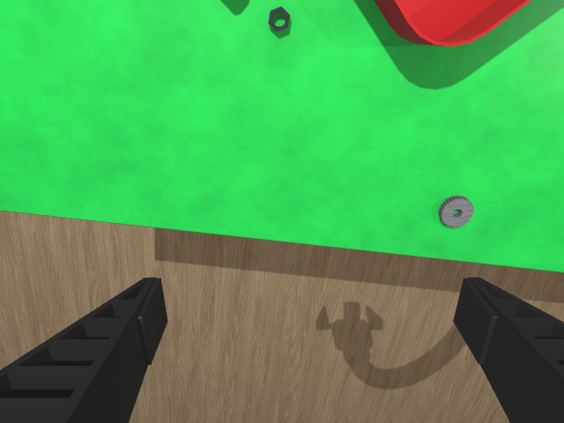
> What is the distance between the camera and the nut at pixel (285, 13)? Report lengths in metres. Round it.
0.37 metres.
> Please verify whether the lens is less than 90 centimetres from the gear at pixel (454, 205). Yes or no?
Yes.
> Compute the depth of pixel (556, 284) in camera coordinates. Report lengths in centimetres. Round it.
138 centimetres.
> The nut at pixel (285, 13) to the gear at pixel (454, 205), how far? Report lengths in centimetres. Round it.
28 centimetres.
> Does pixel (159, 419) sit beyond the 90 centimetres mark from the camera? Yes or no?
Yes.
